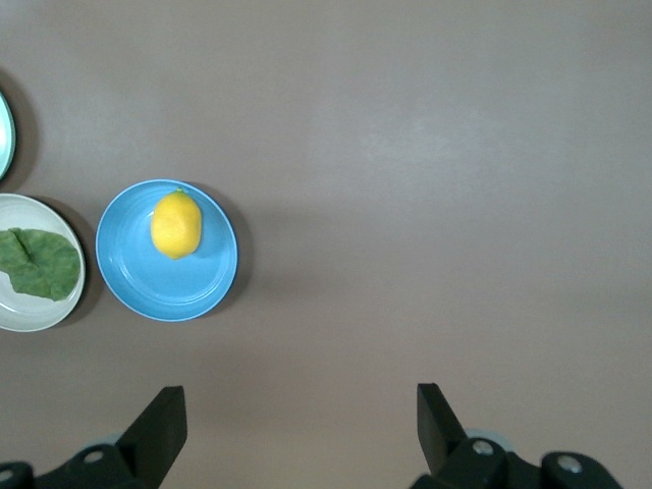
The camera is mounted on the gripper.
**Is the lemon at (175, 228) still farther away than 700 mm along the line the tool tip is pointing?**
no

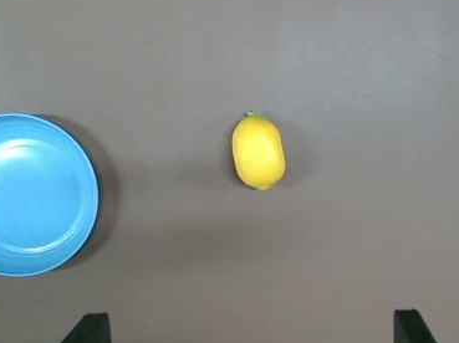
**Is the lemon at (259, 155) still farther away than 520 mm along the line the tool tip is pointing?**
no

